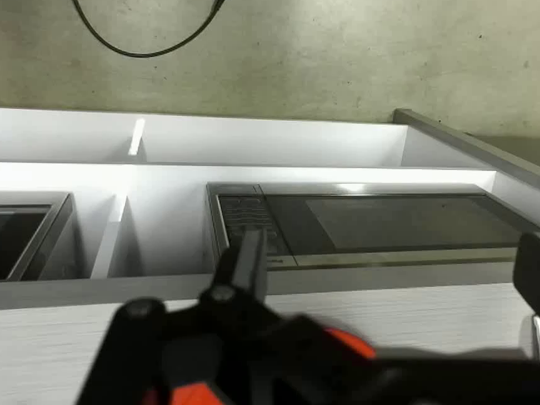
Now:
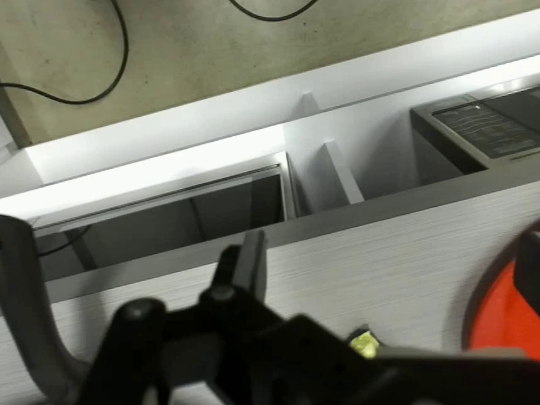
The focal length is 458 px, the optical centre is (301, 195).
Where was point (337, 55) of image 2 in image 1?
[181, 106]
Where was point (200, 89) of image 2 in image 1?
[26, 96]
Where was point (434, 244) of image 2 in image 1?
hidden
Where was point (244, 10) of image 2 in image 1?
[96, 34]
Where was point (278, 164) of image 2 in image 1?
[50, 205]
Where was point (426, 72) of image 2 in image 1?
[257, 148]
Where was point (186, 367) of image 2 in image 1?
on the gripper
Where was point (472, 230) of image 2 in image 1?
hidden
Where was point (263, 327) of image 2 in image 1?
on the gripper
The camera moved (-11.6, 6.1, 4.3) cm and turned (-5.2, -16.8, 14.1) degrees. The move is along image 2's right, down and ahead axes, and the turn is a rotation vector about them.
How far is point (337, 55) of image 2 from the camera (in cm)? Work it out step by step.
In image 1: (181, 106)
Lens distortion: small
Without the rotation = (181, 106) rotated by (5.2, 16.8, -14.1) degrees = (293, 82)
Parallax in x = 293 - 337 = -44 px
Pixels from centre = 293 - 301 = -8 px
Depth = (focal length × move right - pixels from centre × move ahead) / parallax = (458 × (-11.6) - (-8) × 4.3) / (-44) = (-5312.8 - (-34.4)) / (-44) = -5278.4 / (-44) = 120.0 cm
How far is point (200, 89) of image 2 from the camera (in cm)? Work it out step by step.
In image 1: (26, 96)
Lens distortion: small
Without the rotation = (26, 96) rotated by (5.2, 16.8, -14.1) degrees = (163, 115)
Parallax in x = 163 - 200 = -37 px
Pixels from centre = 163 - 301 = -138 px
Depth = (focal length × move right - pixels from centre × move ahead) / parallax = (458 × (-11.6) - (-138) × 4.3) / (-37) = (-5312.8 - (-593.4)) / (-37) = -4719.4 / (-37) = 127.6 cm
